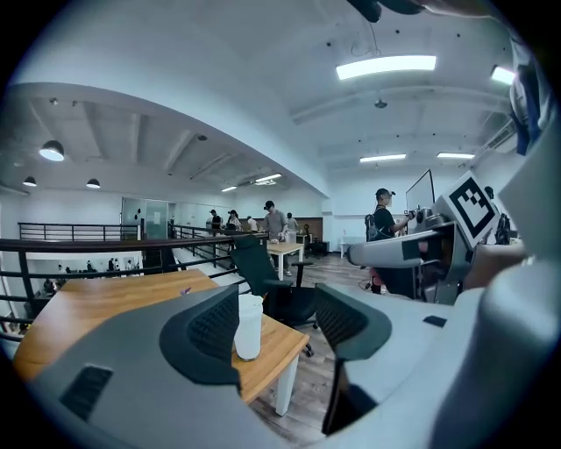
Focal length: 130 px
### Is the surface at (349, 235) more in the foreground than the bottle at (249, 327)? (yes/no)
No.

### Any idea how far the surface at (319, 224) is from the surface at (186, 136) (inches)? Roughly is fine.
196 in.

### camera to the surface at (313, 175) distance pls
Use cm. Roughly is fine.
334 cm.

